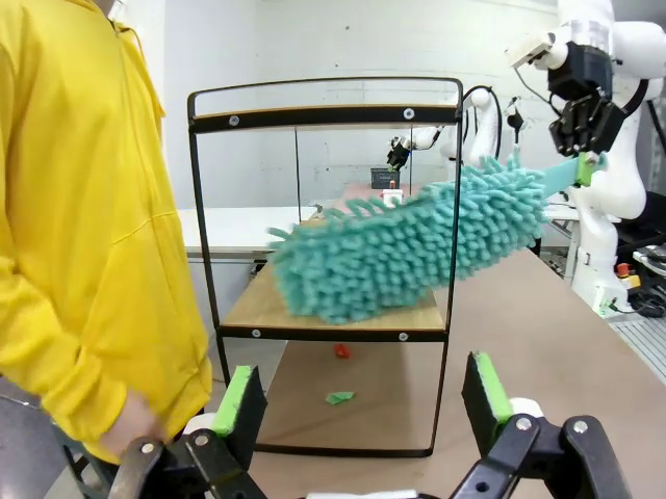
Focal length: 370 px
Estimate depth: the small two-tier shelf near [325, 116]. Use a full sentence. Answer: The camera's distance to the small two-tier shelf near [325, 116] comes out to 25.5 centimetres.
depth check: pixel [394, 59] beyond the turquoise duster near [406, 251]? Return a boolean. Answer: True
How far apart, point to point, are the turquoise duster near [406, 251] and the small two-tier shelf near [325, 116]? Use a full sentence. Answer: The Euclidean distance from the turquoise duster near [406, 251] to the small two-tier shelf near [325, 116] measures 12.4 centimetres.
how far away is pixel [158, 63] from the camera in this shot
Use a full sentence. Answer: The camera sees pixel [158, 63] at a depth of 152.4 centimetres.
From where this photo was taken, how far away is pixel [600, 387]? Use a full sentence. Answer: From the lens, pixel [600, 387] is about 42.5 centimetres away.
Let me know the depth of pixel [173, 427]. Use a full sentence. Answer: Relative to the camera, pixel [173, 427] sits at a depth of 49.5 centimetres.
Which is the more distant of pixel [591, 342] and pixel [541, 184]? Use a full sentence. Answer: Of pixel [591, 342] and pixel [541, 184], the one sitting further away is pixel [591, 342].
What distance separates pixel [591, 342] from pixel [394, 59]? Tell me briefly. Answer: Straight-line distance, pixel [591, 342] to pixel [394, 59]: 316.0 centimetres.
